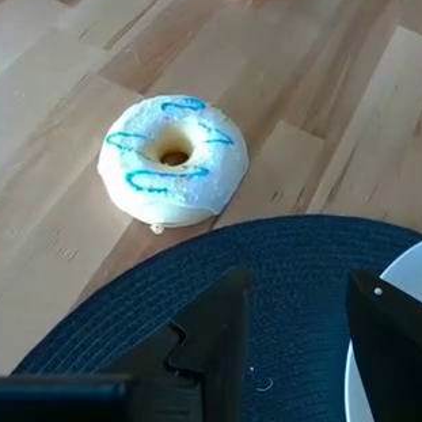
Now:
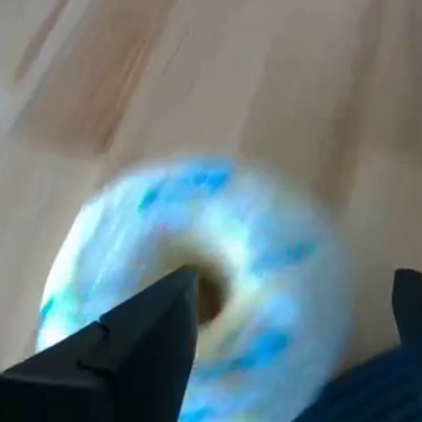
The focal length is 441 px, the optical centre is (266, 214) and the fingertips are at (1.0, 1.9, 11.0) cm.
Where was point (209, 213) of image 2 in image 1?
[190, 117]
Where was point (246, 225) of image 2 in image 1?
[206, 126]
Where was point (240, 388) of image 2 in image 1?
[181, 185]
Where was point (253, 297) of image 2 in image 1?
[201, 154]
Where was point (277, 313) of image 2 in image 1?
[209, 160]
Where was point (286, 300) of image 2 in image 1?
[216, 156]
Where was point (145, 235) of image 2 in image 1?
[159, 119]
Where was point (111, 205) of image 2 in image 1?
[146, 106]
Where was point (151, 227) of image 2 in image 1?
[162, 117]
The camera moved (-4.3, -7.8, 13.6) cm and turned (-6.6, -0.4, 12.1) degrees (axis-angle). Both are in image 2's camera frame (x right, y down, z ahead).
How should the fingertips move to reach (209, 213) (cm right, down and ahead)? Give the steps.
Same point in image 1: (190, 117)
Lens distortion: small
With the camera's turn undone = (190, 117) rotated by (6.6, 0.4, -12.1) degrees = (166, 81)
Parallax in y = 81 - 213 = -132 px
Pixels from centre = 81 - 214 = -133 px
Depth = (focal length * move down - pixels from centre * move ahead) / parallax = (441 * (-7.8) - (-133) * 13.6) / (-132) = (-3439.8 - (-1808.8)) / (-132) = -1631 / (-132) = 12.4 cm
Right of the camera = (x - centre x) * depth / focal length = (209 - 266) * 12.4 / 441 = -1.6 cm
Down from the camera = (y - centre y) * depth / focal length = (213 - 214) * 12.4 / 441 = 0.0 cm
Offset = (right, down, depth) - fingertips = (-1.6, 0.0, 12.4) - (1.0, 1.9, 11.0) = (-2.6, -1.9, 1.4) cm
Is that point where the fingertips would close? no
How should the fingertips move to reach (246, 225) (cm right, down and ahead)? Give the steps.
Same point in image 1: (206, 126)
Lens distortion: small
With the camera's turn undone = (206, 126) rotated by (6.6, 0.4, -12.1) degrees = (184, 87)
Parallax in y = 87 - 225 = -138 px
Pixels from centre = 87 - 214 = -127 px
Depth = (focal length * move down - pixels from centre * move ahead) / parallax = (441 * (-7.8) - (-127) * 13.6) / (-138) = (-3439.8 - (-1727.2)) / (-138) = -1712.6 / (-138) = 12.4 cm
Right of the camera = (x - centre x) * depth / focal length = (246 - 266) * 12.4 / 441 = -0.6 cm
Down from the camera = (y - centre y) * depth / focal length = (225 - 214) * 12.4 / 441 = 0.3 cm
Offset = (right, down, depth) - fingertips = (-0.6, 0.3, 12.4) - (1.0, 1.9, 11.0) = (-1.6, -1.6, 1.4) cm
Is that point where the fingertips would close? no
